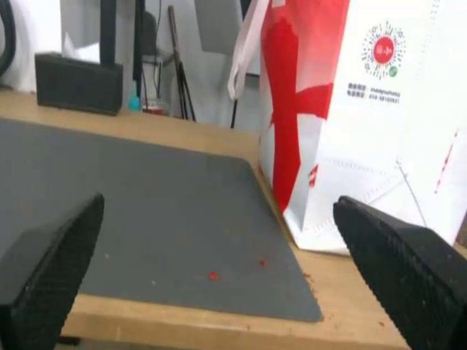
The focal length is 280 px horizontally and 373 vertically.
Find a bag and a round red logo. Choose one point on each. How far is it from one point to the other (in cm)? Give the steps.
Bag: at (364, 82), depth ~ 30.0 cm
Round red logo: at (385, 47), depth ~ 29.1 cm
Offset in the image plane ~ 3.1 cm
Depth offset = 30.0 - 29.1 = 0.9 cm
Distance = sqrt(offset in the image plane**2 + depth offset**2) = sqrt(3.1**2 + 0.9**2) = 3.2 cm
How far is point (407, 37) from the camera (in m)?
0.288
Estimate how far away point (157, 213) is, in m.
0.369
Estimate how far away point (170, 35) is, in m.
2.823
